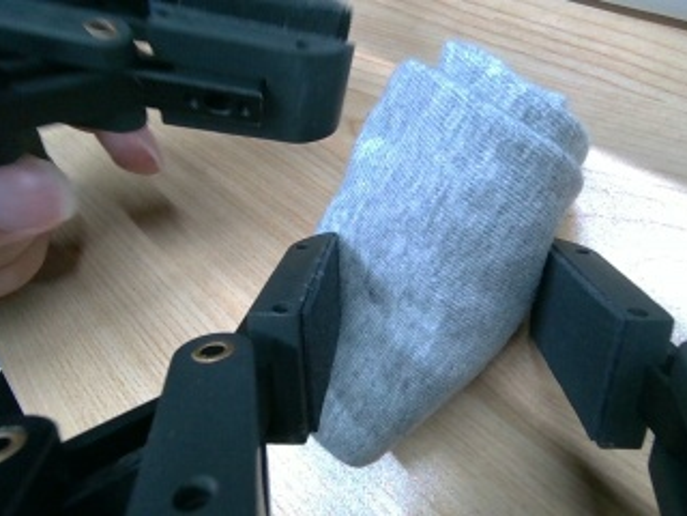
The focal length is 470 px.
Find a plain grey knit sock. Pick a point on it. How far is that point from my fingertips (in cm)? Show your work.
Where the fingertips would meet: at (435, 285), depth ~ 11.2 cm
Plain grey knit sock: at (449, 226), depth ~ 7.7 cm
Ahead = object depth - fingertip depth = 7.7 - 11.2 = -3.5 cm
Right of the fingertips ~ 0.0 cm
Down from the fingertips ~ -1.2 cm
Total distance = sqrt(ahead**2 + right**2 + down**2) = sqrt((-3.5)**2 + 0.0**2 + (-1.2)**2) = 3.7 cm
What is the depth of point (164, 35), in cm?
8.8
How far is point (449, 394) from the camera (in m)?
0.086
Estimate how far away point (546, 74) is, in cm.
13.7
